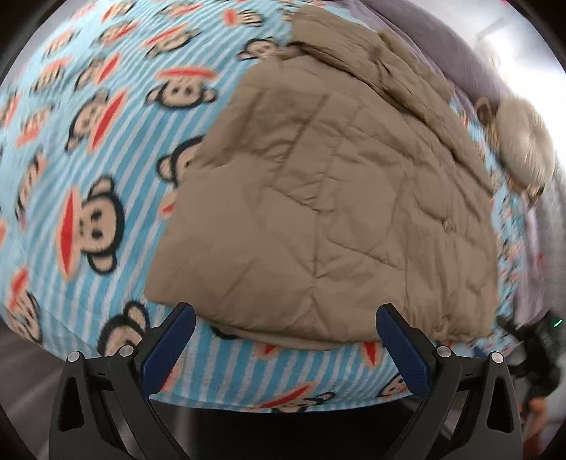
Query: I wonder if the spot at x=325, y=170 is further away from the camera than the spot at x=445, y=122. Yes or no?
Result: no
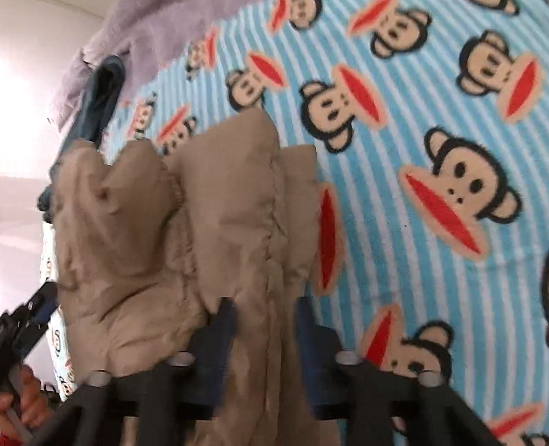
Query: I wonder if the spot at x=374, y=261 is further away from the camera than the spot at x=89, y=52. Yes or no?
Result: no
